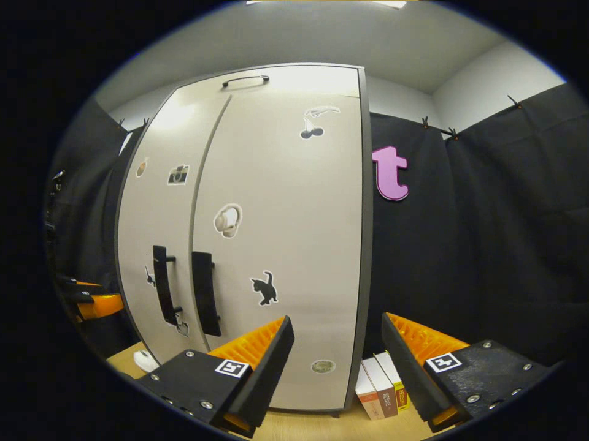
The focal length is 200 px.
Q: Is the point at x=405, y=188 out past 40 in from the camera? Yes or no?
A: No
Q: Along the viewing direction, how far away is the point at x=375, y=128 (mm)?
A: Close to 748 mm.
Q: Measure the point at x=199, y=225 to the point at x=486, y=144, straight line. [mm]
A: About 1093 mm.
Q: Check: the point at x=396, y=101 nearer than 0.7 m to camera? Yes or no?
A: No
